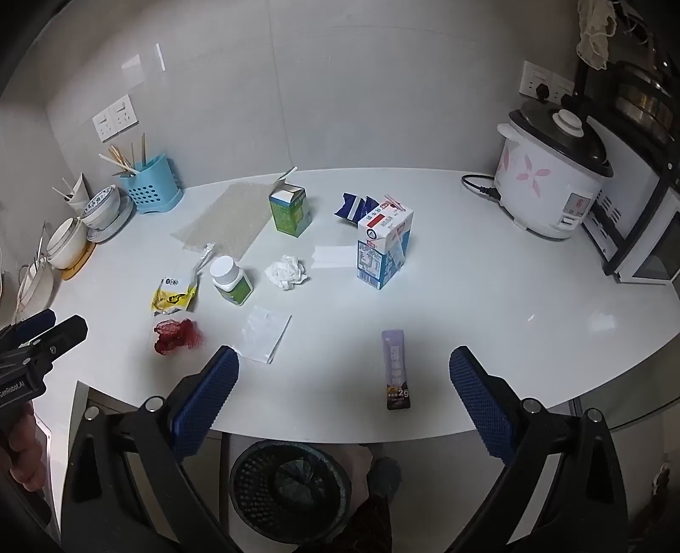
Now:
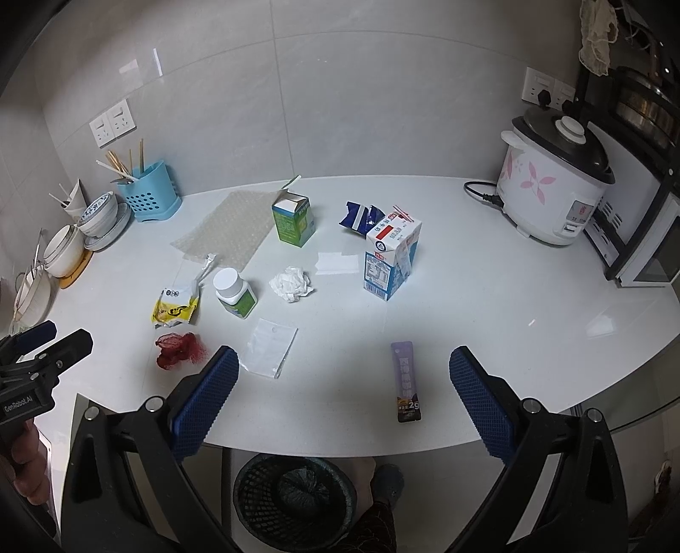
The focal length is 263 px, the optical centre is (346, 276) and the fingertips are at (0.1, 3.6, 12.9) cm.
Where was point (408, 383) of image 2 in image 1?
[397, 371]
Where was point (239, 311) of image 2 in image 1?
[235, 298]
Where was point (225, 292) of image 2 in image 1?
[221, 279]
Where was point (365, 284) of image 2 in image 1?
[358, 273]
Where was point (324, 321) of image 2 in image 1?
[318, 309]
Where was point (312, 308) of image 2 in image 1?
[306, 296]
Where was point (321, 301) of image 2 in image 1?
[315, 289]
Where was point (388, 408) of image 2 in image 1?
[378, 395]
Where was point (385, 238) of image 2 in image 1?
[376, 226]
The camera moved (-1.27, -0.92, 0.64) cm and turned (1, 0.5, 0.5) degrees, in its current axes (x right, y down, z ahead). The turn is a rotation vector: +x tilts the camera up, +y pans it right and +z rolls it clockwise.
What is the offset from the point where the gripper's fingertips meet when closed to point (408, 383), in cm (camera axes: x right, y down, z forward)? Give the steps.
Same point in image 1: (397, 371)
Lens distortion: too large to triangulate
Estimated depth ≈ 29.2 cm
Right of the camera ≈ 7.4 cm
Down from the camera ≈ 12.8 cm
From the fingertips = (right, down, depth) - fingertips = (7.4, 12.8, 29.2) - (0.1, 3.6, 12.9) = (7.3, 9.2, 16.3) cm
Between the fingers? no
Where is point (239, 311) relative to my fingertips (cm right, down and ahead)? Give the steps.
Same point in image 1: (235, 298)
Lens distortion: small
Without the rotation = (235, 298) rotated by (-1, -0.5, -0.5) degrees = (232, 304)
Shift in x = 232 - 239 = -7 px, too small to triangulate
Estimated depth ≈ 34.1 cm
Right of the camera ≈ -14.9 cm
Down from the camera ≈ 4.8 cm
From the fingertips = (right, down, depth) - fingertips = (-14.9, 4.8, 34.1) - (0.1, 3.6, 12.9) = (-15.0, 1.2, 21.2) cm
Between the fingers? no
